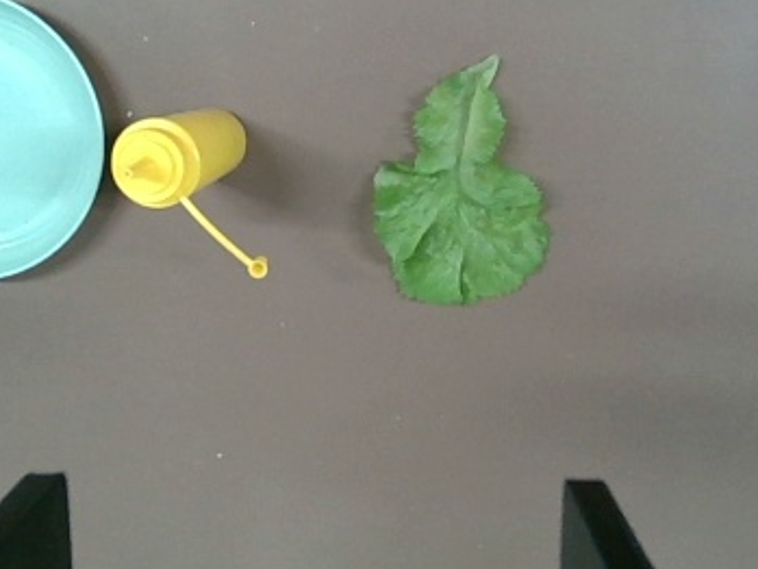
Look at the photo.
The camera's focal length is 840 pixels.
Question: What is the fingertip distance to the green lettuce leaf? Measure in centimeters. Tell me briefly.
Answer: The Euclidean distance from the gripper fingertips to the green lettuce leaf is 42 cm.

